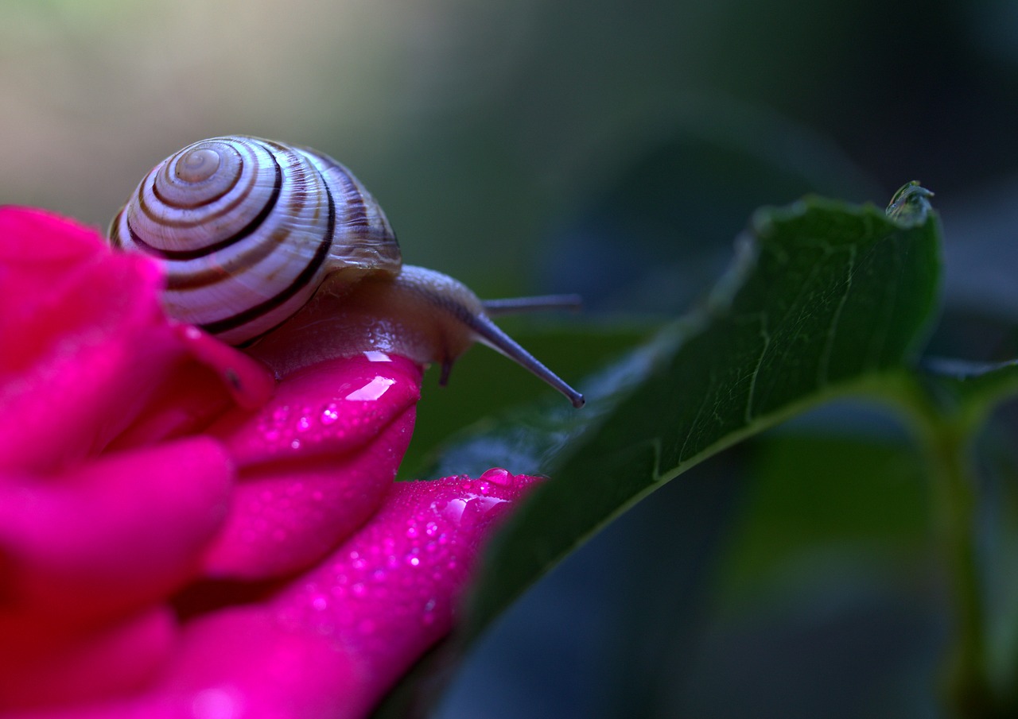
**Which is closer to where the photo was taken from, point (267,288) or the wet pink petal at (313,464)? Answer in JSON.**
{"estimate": "wet pink petal at (313,464)"}

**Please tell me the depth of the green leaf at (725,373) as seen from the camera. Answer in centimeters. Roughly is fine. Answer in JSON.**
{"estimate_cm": 10}

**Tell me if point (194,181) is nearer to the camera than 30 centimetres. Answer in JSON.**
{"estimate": true}

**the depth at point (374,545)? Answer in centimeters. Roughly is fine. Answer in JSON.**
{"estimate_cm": 9}

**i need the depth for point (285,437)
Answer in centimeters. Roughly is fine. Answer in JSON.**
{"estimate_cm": 10}

